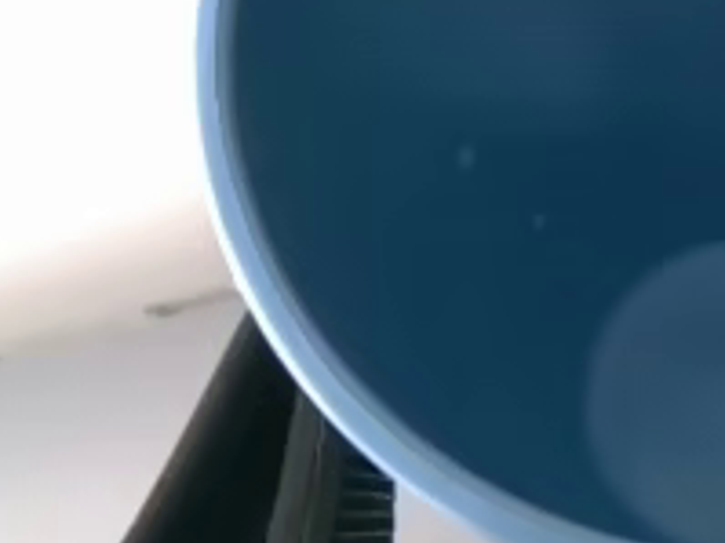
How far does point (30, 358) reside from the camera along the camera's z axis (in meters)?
0.669

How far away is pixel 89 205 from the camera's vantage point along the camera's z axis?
1.985 ft

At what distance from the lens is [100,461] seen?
0.625 m

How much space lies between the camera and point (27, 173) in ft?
1.906

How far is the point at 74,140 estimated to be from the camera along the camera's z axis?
570 mm

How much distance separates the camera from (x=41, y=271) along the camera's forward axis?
0.637m

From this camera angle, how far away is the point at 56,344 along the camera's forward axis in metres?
0.674
